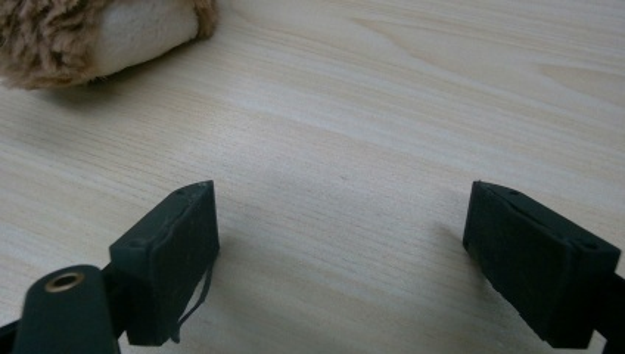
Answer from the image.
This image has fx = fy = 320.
[request] What's the camera depth reading for pixel (503, 83)? I need it in inches. Digits only.
[reply] 5.4
[request] Where along the depth axis is pixel (370, 133), counting from the camera? I need it in inches. Digits only.
[reply] 4.9
[request] depth of pixel (72, 224)
I need it in inches. Digits only.
[reply] 4.2
